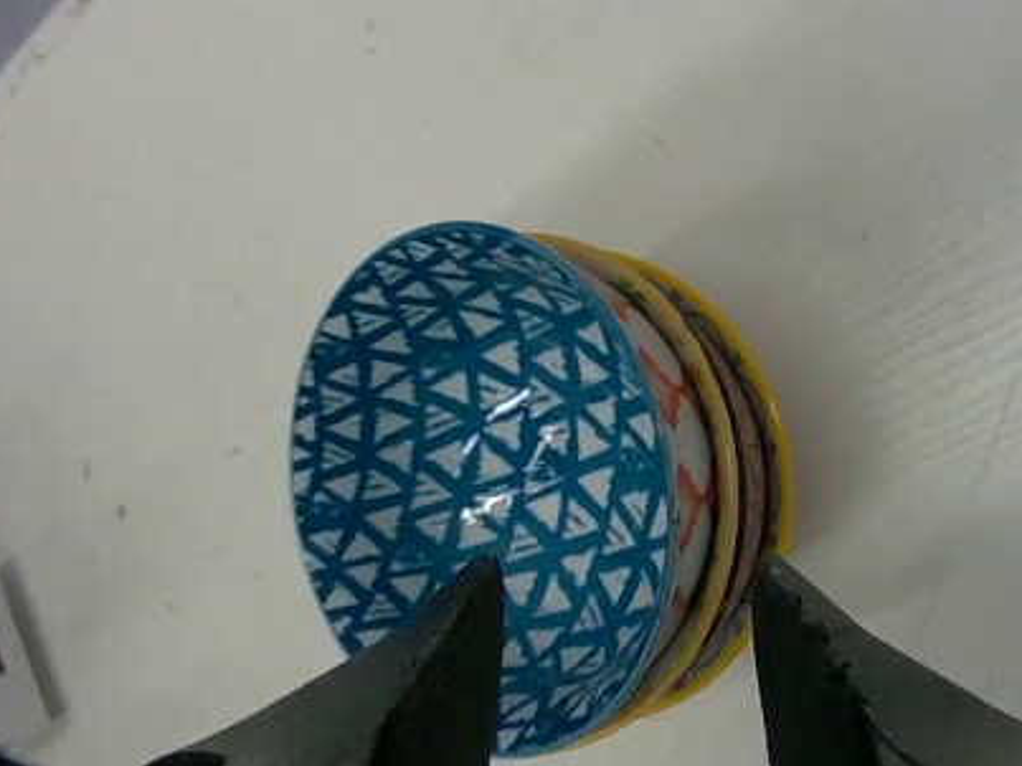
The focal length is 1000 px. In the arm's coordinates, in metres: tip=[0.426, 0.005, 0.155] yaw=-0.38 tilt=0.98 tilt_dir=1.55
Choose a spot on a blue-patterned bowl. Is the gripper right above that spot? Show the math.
Blue-patterned bowl: pixel (480, 475)
Spot straight below the gripper: (868, 510)
Error right in the image ≈ -0.094 m
Error up in the image ≈ 0.010 m
Image right, in the arm's axes = (cos(yaw), sin(yaw)) = (cos(-0.38), sin(-0.38)) = (0.929, -0.371)
Image up, in the arm's axes = (-sin(yaw), cos(yaw)) = (0.371, 0.929)
Move = error right * image right + error up * image up = -0.094 * (0.929, -0.371) + 0.010 * (0.371, 0.929) = (-0.084, 0.044) m
New position = tip + move = (0.426, 0.005) + (-0.084, 0.044) = (0.342, 0.049) m
Distance to move = sqrt((-0.084)^2 + 0.044^2) = 0.095 m
Lined up (within 0.02 m)? 0.095 >= 0.02, so no
